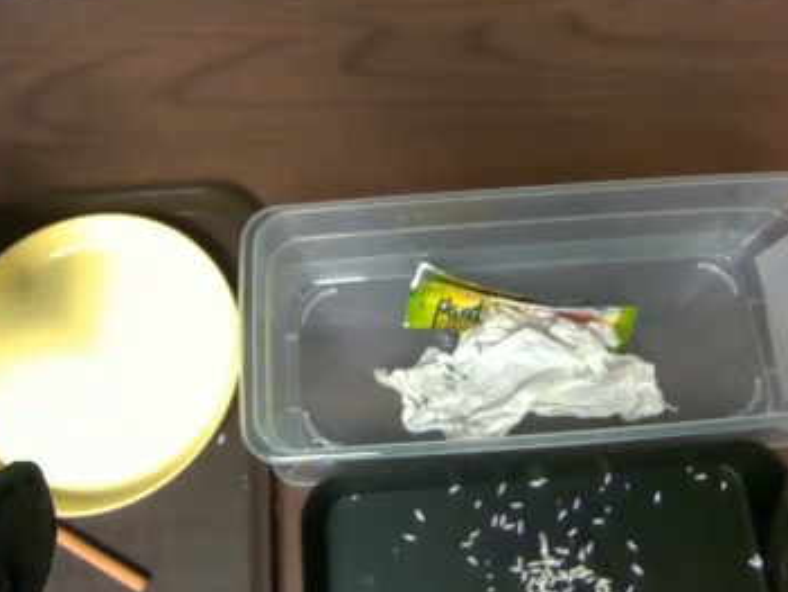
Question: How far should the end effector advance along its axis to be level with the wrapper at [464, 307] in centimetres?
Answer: 32.8 centimetres.

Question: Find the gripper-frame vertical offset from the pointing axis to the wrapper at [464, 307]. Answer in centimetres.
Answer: 14.1 centimetres down.

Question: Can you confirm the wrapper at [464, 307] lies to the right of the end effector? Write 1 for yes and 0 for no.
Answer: 1

